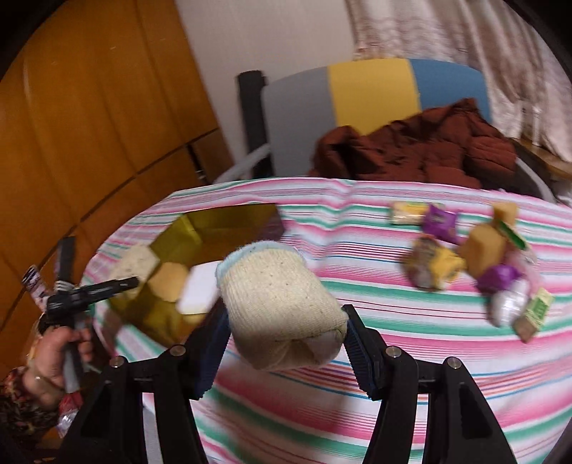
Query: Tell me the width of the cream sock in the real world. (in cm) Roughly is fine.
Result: 5 centimetres.
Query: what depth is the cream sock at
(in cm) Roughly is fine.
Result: 9 centimetres.
